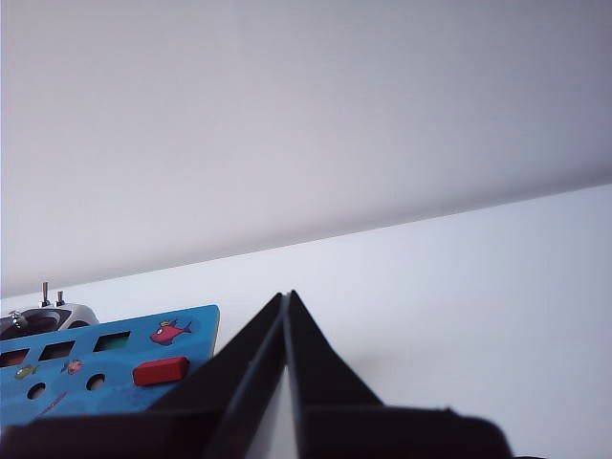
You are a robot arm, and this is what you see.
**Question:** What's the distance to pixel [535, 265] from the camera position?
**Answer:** 0.433 m, roughly.

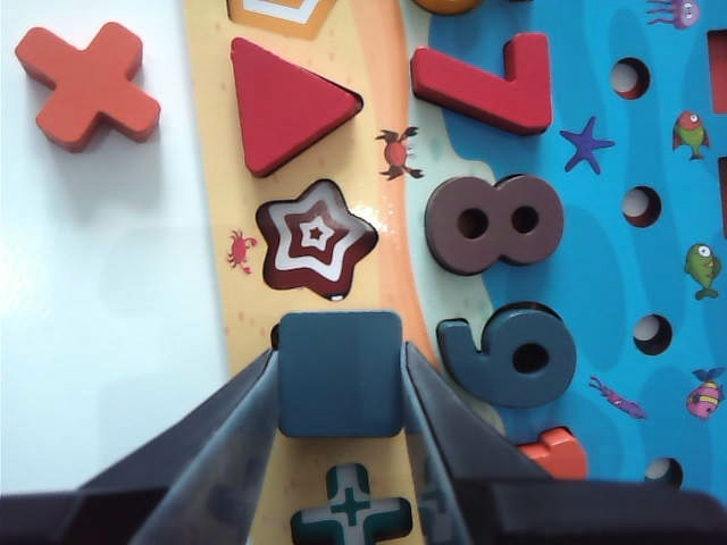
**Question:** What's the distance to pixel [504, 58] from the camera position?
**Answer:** 0.148 m, roughly.

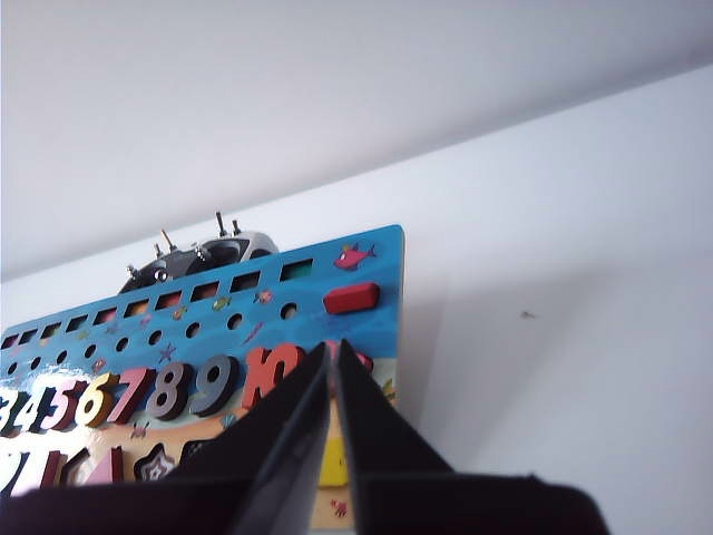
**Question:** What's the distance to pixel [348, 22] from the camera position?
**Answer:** 0.532 m, roughly.

